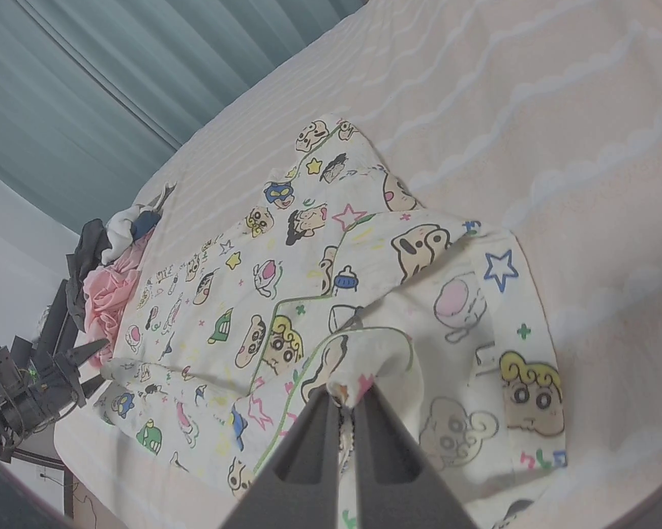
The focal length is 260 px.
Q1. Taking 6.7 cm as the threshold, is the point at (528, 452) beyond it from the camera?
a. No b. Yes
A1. b

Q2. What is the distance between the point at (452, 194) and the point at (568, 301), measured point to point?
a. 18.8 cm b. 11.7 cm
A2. b

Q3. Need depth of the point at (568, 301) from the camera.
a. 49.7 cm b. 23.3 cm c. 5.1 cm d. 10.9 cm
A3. d

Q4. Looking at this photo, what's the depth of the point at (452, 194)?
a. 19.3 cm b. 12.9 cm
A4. a

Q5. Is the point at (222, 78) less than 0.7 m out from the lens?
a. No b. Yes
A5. a

